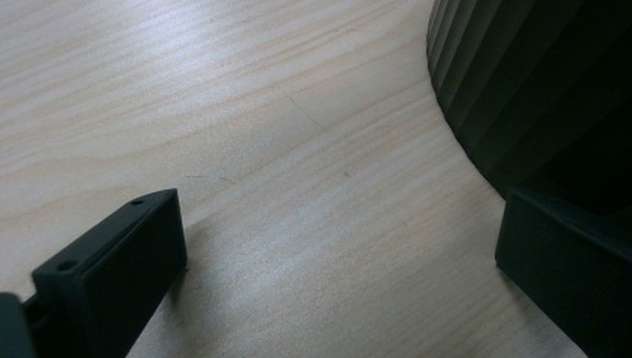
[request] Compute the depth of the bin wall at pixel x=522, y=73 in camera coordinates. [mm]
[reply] 79
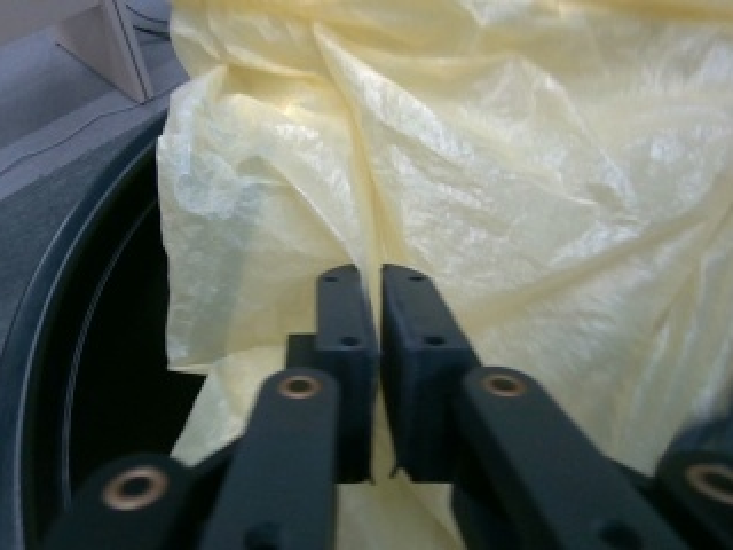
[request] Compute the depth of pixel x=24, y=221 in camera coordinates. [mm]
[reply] 1262
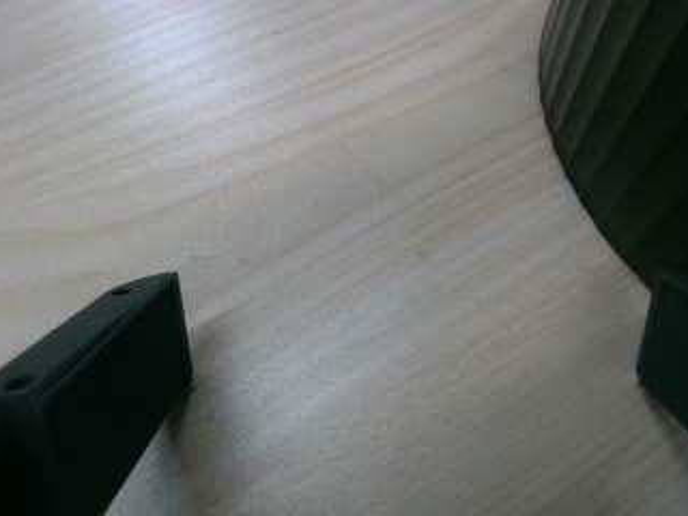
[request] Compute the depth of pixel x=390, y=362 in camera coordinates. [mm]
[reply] 98
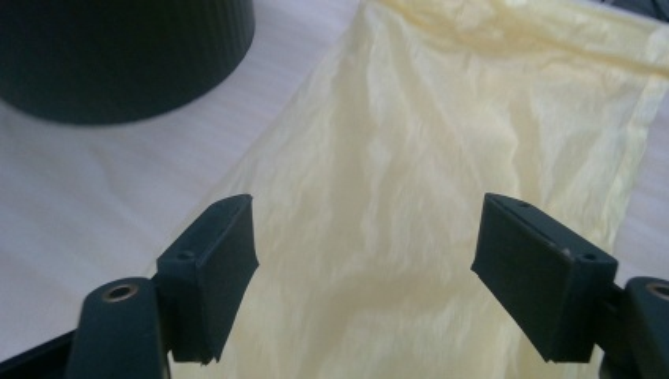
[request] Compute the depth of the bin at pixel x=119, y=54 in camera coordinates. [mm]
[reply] 184
